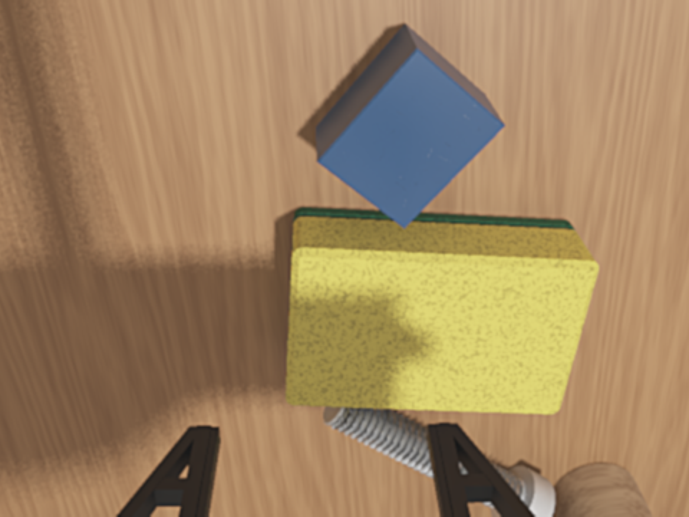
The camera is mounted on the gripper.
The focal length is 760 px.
the block at x=405, y=128 vs the bolt at x=414, y=451, which is further away
The bolt
What's the z-distance of the point at x=549, y=366 from the camera, in mm? Roughly is fine. Write numbers in words.
Two hundred forty-four millimetres
Find which of the point at x=625, y=315 and the sponge at x=434, y=310 lies farther from the camera.
The point at x=625, y=315
